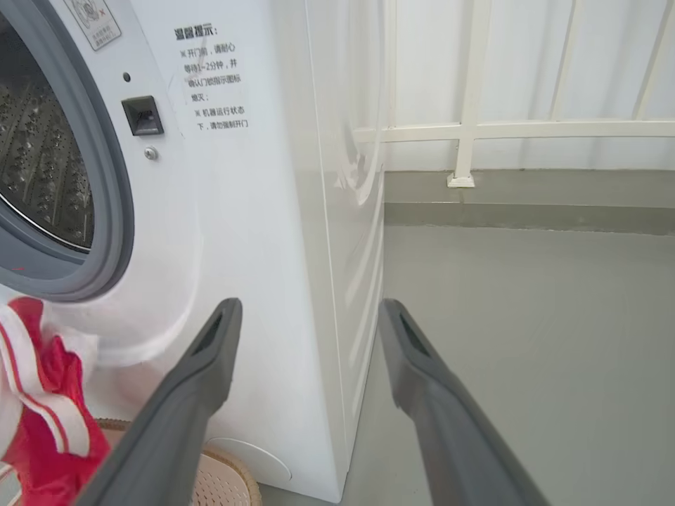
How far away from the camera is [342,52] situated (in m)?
0.279

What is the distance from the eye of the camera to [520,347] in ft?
2.183

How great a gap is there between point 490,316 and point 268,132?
2.257 ft

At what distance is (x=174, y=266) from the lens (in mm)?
270

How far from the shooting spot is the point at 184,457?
61 millimetres

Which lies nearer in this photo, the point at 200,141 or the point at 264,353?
the point at 200,141

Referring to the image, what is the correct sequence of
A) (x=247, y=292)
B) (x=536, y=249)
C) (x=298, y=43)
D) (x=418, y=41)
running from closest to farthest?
1. (x=298, y=43)
2. (x=247, y=292)
3. (x=536, y=249)
4. (x=418, y=41)

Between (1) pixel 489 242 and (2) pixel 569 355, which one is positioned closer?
(2) pixel 569 355

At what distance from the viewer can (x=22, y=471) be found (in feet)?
0.793

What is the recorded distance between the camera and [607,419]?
53.2 centimetres

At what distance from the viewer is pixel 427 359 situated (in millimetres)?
83

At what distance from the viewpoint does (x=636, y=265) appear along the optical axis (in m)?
0.864

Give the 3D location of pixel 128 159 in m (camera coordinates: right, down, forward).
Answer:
(-0.145, -0.066, 0.228)

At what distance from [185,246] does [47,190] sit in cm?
49.8

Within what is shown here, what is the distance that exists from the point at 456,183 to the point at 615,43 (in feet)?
1.727

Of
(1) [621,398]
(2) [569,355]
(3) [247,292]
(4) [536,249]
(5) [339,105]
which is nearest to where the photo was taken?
(3) [247,292]

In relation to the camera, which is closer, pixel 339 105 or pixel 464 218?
pixel 339 105

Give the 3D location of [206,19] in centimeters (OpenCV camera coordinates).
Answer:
(-6.0, -10.7, 15.8)

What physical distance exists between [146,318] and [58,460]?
14.0cm

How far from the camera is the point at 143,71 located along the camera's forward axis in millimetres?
195

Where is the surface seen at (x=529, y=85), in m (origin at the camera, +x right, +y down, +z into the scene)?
(0.553, -0.487, 1.097)

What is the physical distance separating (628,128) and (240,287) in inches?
46.19

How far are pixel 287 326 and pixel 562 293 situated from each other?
0.752 metres
